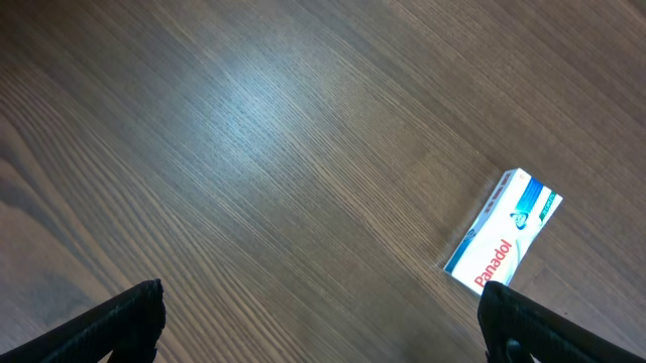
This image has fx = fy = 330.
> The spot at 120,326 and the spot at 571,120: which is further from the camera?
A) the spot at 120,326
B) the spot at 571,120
B
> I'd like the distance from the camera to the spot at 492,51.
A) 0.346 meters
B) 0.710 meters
A
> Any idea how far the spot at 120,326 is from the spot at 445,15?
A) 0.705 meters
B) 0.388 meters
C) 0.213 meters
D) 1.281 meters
B
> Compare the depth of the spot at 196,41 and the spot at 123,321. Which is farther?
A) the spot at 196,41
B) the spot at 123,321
A
